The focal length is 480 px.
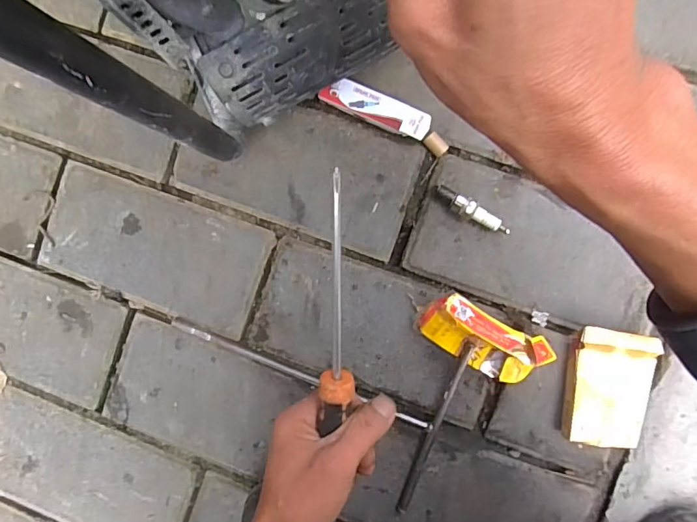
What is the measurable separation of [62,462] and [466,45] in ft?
1.899

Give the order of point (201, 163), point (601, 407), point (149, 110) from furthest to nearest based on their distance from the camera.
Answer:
point (201, 163) > point (601, 407) > point (149, 110)

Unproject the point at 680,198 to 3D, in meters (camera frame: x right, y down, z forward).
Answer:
(0.109, -0.021, 0.160)

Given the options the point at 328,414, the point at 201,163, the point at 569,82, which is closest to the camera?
the point at 569,82

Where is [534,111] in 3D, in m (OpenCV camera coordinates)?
(0.061, -0.049, 0.159)

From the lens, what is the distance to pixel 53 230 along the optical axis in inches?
20.33

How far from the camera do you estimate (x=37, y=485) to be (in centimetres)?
52.7

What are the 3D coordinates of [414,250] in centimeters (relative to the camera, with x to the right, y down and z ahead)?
(6.4, -1.0, 46.8)

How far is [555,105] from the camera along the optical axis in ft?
0.511

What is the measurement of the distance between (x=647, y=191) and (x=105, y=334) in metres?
0.505

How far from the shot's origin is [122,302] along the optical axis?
0.506 metres

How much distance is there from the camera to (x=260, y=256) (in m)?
0.486

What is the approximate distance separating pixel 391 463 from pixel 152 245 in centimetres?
32.5

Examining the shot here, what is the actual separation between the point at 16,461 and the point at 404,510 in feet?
1.381

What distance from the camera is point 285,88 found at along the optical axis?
369 mm

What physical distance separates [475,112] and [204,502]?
49.0 cm

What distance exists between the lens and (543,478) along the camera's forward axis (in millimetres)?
460

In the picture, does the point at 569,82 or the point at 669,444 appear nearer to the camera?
the point at 569,82

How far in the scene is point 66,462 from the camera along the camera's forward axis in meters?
0.520

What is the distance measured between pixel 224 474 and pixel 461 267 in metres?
0.319

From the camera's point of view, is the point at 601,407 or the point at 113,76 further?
the point at 601,407

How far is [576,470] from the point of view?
46.4 centimetres
